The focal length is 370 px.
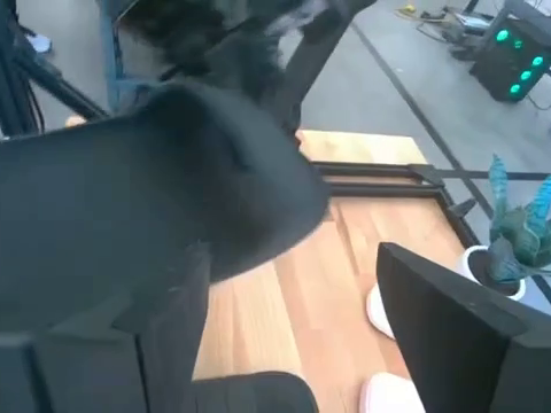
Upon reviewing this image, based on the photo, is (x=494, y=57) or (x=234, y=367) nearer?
(x=234, y=367)

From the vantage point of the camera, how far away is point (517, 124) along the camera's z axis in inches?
124.76

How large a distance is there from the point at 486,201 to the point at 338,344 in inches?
86.07

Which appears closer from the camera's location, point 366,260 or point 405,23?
point 366,260

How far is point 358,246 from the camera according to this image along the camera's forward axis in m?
0.647

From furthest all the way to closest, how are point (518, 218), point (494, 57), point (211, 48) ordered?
point (494, 57) > point (518, 218) > point (211, 48)

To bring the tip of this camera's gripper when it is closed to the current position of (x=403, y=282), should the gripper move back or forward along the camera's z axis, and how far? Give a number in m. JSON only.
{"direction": "back", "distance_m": 0.026}

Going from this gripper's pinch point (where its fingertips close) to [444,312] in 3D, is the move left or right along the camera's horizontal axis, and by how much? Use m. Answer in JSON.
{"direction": "right", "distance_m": 0.026}

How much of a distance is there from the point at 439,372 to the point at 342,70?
3.265m

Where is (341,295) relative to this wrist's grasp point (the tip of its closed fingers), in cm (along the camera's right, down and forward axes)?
(9.5, 11.8, 46.3)

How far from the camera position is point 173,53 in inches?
10.08

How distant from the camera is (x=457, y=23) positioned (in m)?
4.156

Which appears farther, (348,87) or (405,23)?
(405,23)

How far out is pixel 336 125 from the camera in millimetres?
2499

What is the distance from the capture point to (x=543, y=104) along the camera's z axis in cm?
343.5

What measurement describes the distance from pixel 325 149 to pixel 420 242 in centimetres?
27.1

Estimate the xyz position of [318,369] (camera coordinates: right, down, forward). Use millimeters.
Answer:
(56, 213, 487)

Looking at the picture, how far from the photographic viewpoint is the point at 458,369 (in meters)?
0.069

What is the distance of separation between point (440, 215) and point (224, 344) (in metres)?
0.564

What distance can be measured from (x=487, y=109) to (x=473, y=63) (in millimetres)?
729

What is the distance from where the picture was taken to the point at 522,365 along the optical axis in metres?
0.054

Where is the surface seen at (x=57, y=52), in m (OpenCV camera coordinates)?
(-1.303, -0.924, 2.139)

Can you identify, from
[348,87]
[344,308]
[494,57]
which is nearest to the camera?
[344,308]

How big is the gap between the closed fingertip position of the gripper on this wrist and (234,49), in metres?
0.185

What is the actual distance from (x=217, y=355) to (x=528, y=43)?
3.833 metres

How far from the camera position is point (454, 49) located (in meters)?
4.013

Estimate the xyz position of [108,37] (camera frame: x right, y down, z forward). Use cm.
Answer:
(-78.3, -79.3, 168.9)
